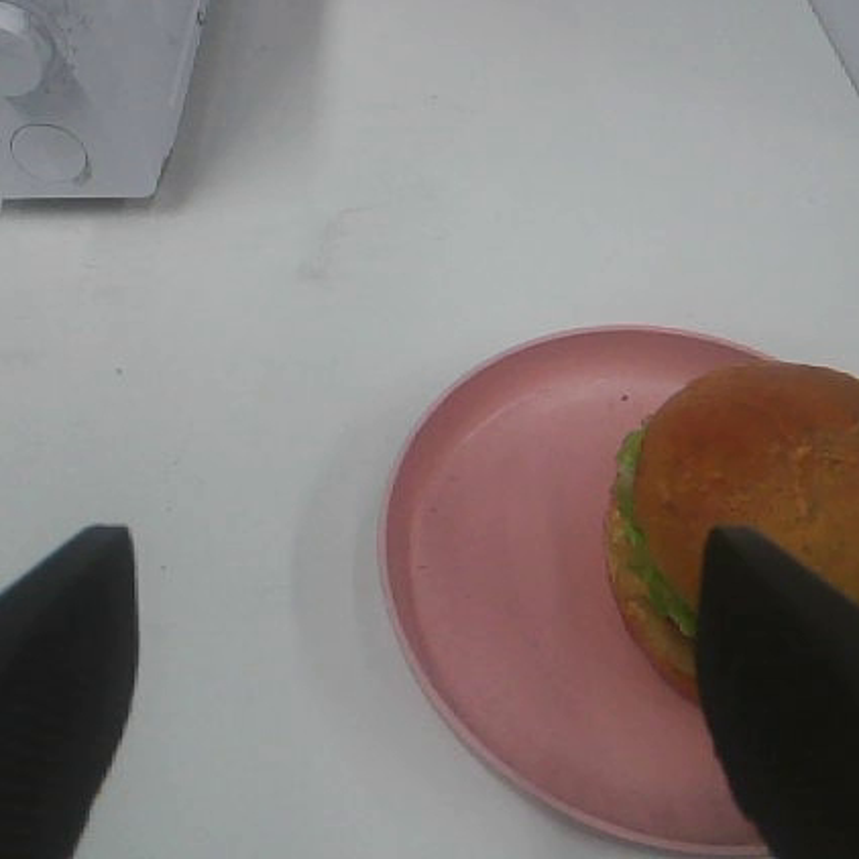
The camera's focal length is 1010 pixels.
The span of the round button at (47, 151) from edge to edge is 3.5 cm.
The camera is separated from the round button at (47, 151) by 49.8 cm.
Straight-line distance, the burger at (798, 452) to the round button at (47, 151): 37.4 cm.
The burger lies at roughly 30.3 cm from the camera.
